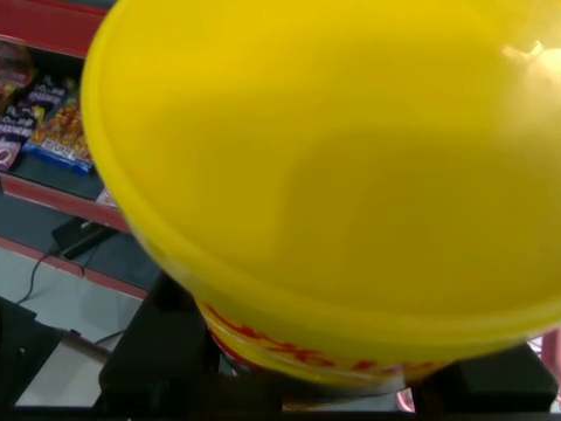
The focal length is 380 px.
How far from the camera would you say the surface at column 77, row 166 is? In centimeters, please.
71.5 centimeters

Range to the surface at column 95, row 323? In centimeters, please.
111.1 centimeters

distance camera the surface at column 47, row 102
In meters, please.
0.814 meters

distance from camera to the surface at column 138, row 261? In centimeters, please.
113.0 centimeters

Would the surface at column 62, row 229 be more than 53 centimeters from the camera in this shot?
Yes

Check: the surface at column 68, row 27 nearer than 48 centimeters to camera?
Yes

